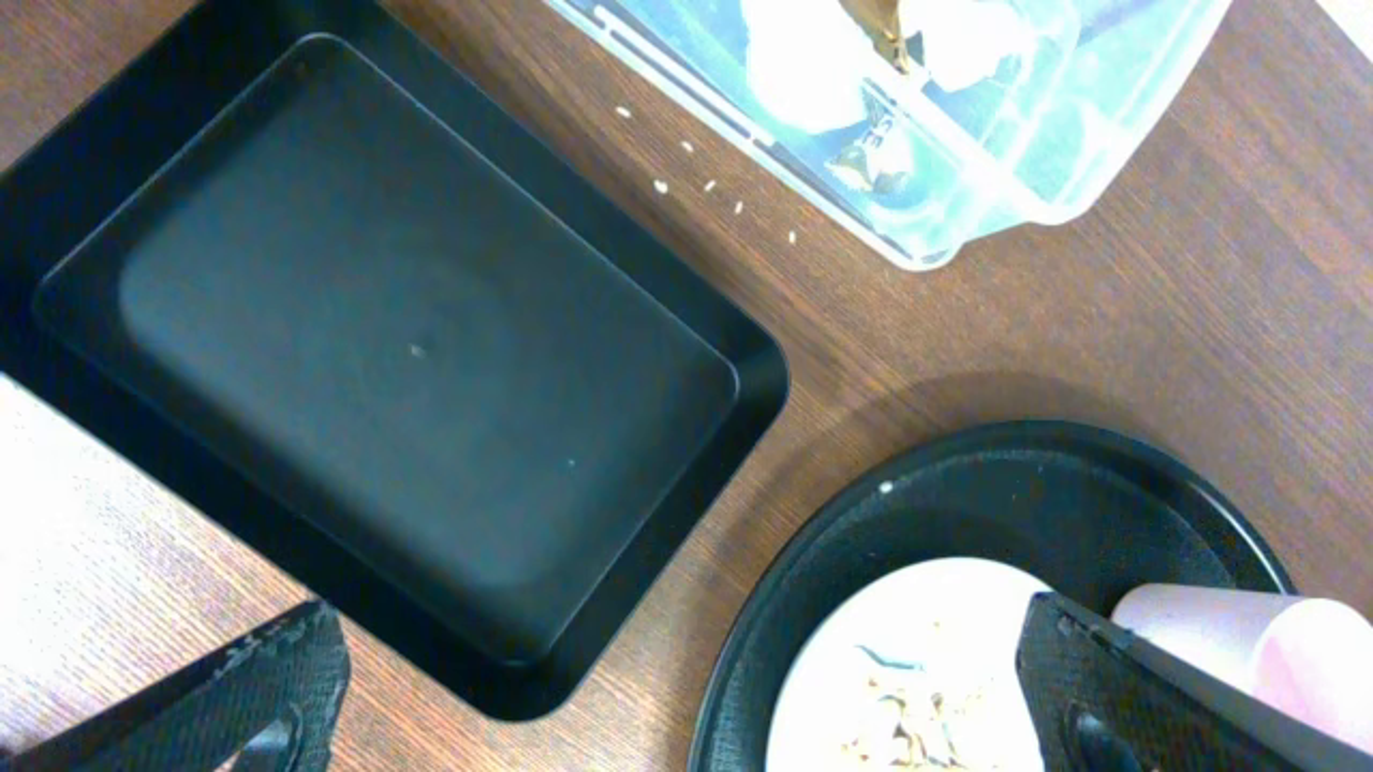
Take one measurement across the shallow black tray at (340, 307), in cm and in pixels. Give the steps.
True size ~ 27.7 cm
Opposite edges: (81, 108), (675, 545)
Size in pixels = sqrt((675 - 81)**2 + (545 - 108)**2) = 737 px
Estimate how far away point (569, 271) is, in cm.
32.0
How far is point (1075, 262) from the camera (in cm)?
38.8
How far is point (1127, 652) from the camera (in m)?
0.07
